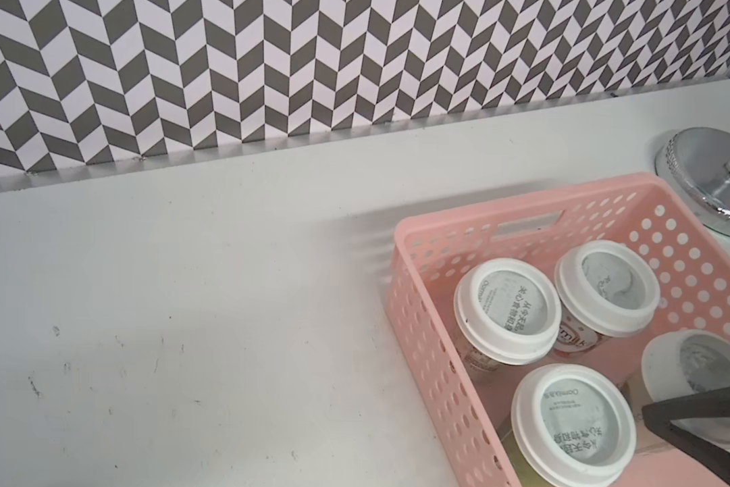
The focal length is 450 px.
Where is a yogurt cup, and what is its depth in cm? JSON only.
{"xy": [608, 290], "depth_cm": 34.0}
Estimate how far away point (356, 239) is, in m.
0.423
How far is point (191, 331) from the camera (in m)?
0.355
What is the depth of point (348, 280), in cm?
40.0
